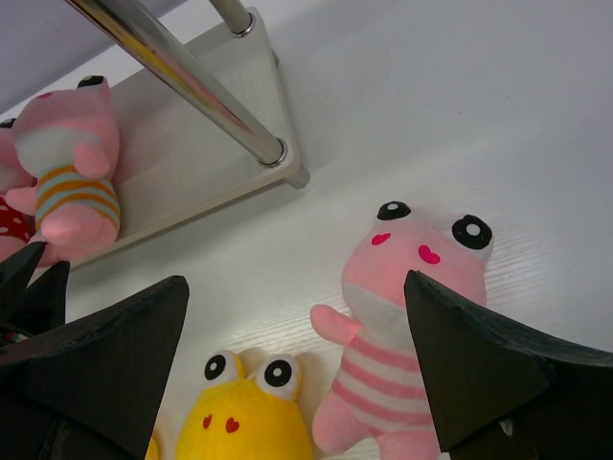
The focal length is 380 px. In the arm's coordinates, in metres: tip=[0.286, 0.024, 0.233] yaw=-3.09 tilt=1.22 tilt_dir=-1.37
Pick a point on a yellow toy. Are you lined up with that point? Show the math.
Yellow toy: at (243, 419)
Where the gripper would land, going straight down: (374, 314)
Error right in the picture ≈ -0.108 m
Error up in the picture ≈ -0.075 m
Picture right, in the arm's axes = (cos(yaw), sin(yaw)) = (cos(-3.09), sin(-3.09)) = (-0.999, -0.052)
Picture up, in the arm's axes = (-sin(yaw), cos(yaw)) = (0.052, -0.999)
Move = error right * picture right + error up * picture up = -0.108 * (-0.999, -0.052) + (-0.075) * (0.052, -0.999) = (0.104, 0.081) m
New position = tip + move = (0.286, 0.024) + (0.104, 0.081) = (0.390, 0.105) m
Length of the move = sqrt(0.104^2 + 0.081^2) = 0.132 m
Lined up (within 0.02 m)? 0.132 >= 0.02, so no
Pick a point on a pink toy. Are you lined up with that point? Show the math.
Pink toy: at (375, 400)
Where the gripper would land, going straight down: (374, 314)
Error right in the picture ≈ -0.006 m
Error up in the picture ≈ -0.058 m
Picture right, in the arm's axes = (cos(yaw), sin(yaw)) = (cos(-3.09), sin(-3.09)) = (-0.999, -0.052)
Picture up, in the arm's axes = (-sin(yaw), cos(yaw)) = (0.052, -0.999)
Move = error right * picture right + error up * picture up = -0.006 * (-0.999, -0.052) + (-0.058) * (0.052, -0.999) = (0.003, 0.058) m
New position = tip + move = (0.286, 0.024) + (0.003, 0.058) = (0.289, 0.082) m
Length of the move = sqrt(0.003^2 + 0.058^2) = 0.058 m
Lined up (within 0.02 m)? 0.058 >= 0.02, so no
